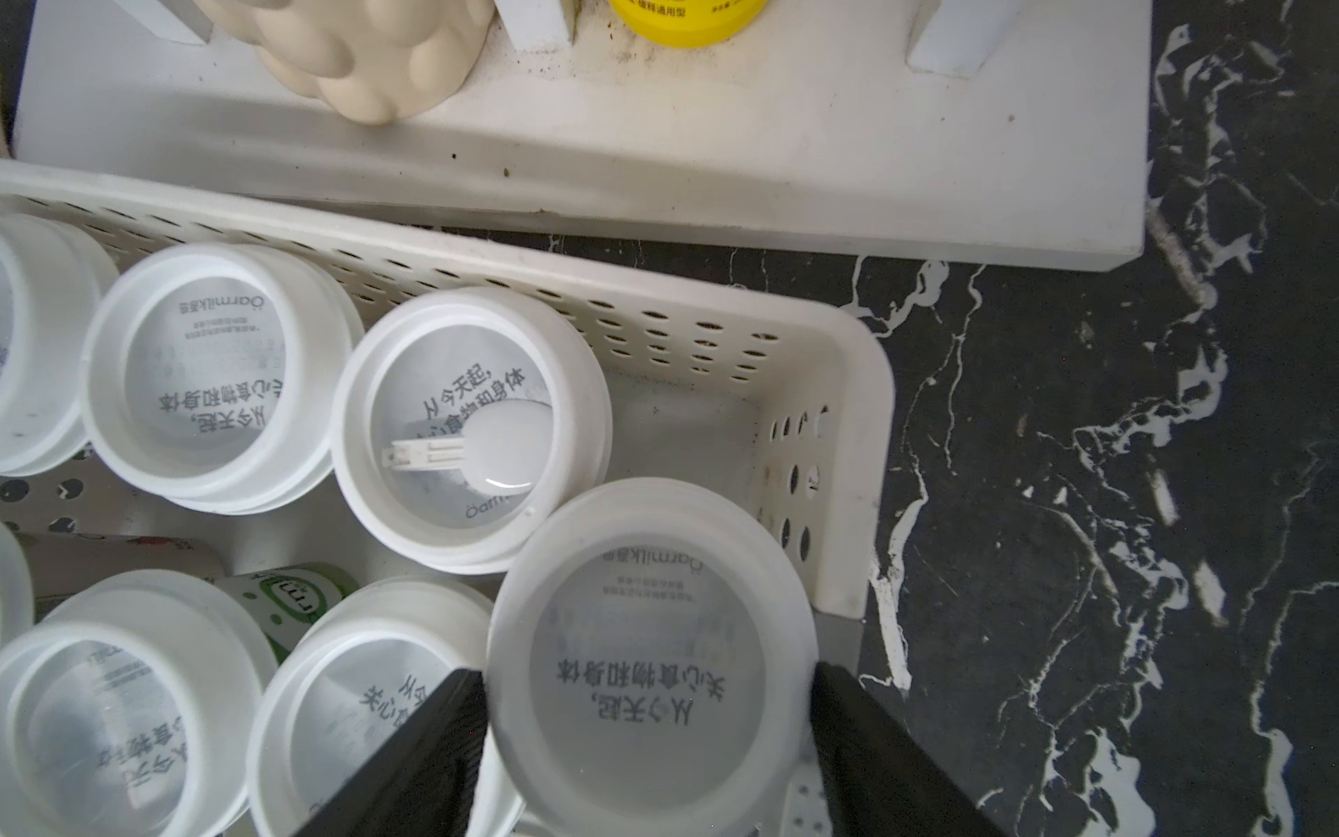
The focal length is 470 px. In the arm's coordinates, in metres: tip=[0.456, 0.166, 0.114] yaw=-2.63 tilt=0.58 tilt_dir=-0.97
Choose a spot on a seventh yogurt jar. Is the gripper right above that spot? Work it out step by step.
Seventh yogurt jar: at (650, 667)
Where the gripper would land: (652, 692)
Offset right in the image ≈ 0.000 m
Offset up in the image ≈ 0.010 m
Image right, in the arm's axes = (cos(yaw), sin(yaw)) = (cos(-2.63), sin(-2.63)) = (-0.872, -0.490)
Image up, in the arm's axes = (-sin(yaw), cos(yaw)) = (0.490, -0.872)
Move = offset right * image right + offset up * image up = 0.000 * (-0.872, -0.490) + 0.010 * (0.490, -0.872) = (0.005, -0.009) m
Target = tip + move = (0.456, 0.166) + (0.005, -0.009) = (0.461, 0.157) m
Distance to move = sqrt(0.005^2 + (-0.009)^2) = 0.010 m
Lined up (within 0.02 m)? 0.010 < 0.02, so yes
